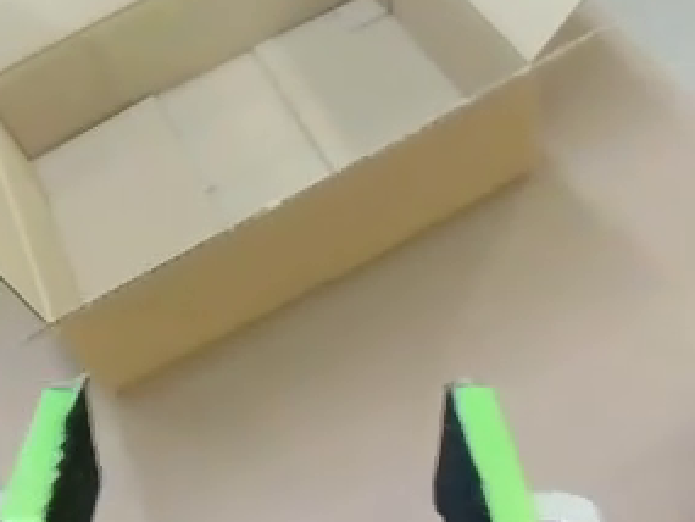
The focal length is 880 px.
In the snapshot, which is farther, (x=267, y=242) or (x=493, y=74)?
(x=493, y=74)

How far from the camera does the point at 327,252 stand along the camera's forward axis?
0.592 m

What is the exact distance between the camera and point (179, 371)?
60.5 cm

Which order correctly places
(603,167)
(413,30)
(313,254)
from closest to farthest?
(313,254)
(603,167)
(413,30)

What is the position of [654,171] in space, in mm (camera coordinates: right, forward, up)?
(230, 631, 62)

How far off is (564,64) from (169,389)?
40.1cm

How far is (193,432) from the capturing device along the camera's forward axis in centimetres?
58.1

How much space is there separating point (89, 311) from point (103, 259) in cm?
15.3

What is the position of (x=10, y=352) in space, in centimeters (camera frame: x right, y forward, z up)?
(-25.1, 63.0, -7.2)

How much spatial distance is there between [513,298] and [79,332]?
28.7 cm

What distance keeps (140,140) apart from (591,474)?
44.6 centimetres

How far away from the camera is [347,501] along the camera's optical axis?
1.780 ft

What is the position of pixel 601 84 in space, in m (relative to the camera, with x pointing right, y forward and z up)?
(0.206, 0.680, 0.137)

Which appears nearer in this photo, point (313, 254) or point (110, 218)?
point (313, 254)

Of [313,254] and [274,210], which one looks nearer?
[274,210]

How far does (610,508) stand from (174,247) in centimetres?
36.5

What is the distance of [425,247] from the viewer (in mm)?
628

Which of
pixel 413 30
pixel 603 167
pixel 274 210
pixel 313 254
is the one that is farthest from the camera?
pixel 413 30

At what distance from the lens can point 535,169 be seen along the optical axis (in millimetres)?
648

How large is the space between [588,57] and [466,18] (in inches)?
5.33

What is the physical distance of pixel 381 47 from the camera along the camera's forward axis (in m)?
0.737

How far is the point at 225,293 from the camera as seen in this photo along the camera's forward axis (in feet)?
1.873

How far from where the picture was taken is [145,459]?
0.574 metres
